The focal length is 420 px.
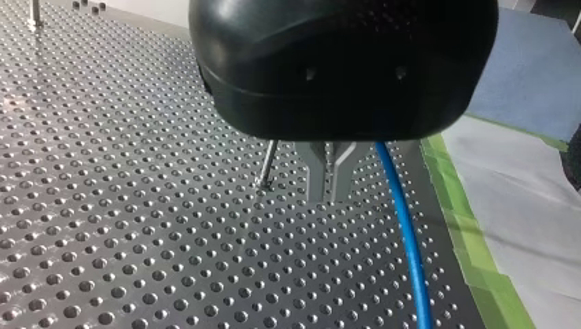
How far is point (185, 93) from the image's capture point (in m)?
0.52

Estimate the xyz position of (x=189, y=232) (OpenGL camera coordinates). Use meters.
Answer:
(-0.085, -0.044, -0.335)

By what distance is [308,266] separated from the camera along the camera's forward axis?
0.33m

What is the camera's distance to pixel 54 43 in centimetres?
53.5

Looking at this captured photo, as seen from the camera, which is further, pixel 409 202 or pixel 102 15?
pixel 102 15

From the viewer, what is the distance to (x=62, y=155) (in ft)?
1.19

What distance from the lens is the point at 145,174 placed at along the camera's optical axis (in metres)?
0.37

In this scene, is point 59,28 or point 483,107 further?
point 483,107

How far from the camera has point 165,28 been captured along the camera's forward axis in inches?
27.28

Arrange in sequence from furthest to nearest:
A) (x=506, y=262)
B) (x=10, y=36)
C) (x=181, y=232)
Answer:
1. (x=10, y=36)
2. (x=506, y=262)
3. (x=181, y=232)

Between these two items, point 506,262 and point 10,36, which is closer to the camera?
point 506,262

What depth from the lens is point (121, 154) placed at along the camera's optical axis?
387 millimetres

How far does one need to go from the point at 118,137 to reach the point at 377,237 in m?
0.27

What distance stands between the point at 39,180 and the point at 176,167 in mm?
110

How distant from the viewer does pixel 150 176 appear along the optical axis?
0.37 meters

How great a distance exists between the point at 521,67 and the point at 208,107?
79.4cm

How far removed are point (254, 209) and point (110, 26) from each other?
43.7 cm

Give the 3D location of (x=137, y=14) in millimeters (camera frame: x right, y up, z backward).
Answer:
(-266, 275, -705)

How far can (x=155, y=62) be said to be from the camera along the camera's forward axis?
0.57m

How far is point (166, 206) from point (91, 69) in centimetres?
26.3

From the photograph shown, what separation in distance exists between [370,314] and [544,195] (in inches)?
16.76

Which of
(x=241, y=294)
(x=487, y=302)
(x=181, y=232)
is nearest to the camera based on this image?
(x=241, y=294)

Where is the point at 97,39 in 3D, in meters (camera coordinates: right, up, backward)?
(-0.276, 0.194, -0.585)
